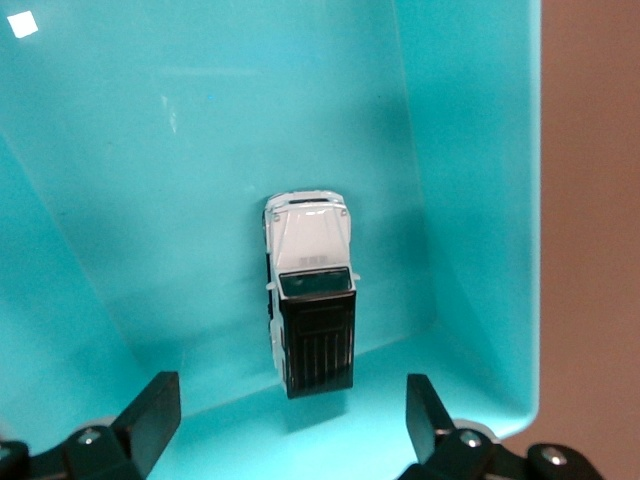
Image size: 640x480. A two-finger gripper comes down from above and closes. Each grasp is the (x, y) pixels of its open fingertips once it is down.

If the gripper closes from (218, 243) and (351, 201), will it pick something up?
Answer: No

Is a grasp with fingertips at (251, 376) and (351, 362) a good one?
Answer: No

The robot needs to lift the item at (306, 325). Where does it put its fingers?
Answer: [[247, 294], [357, 284]]

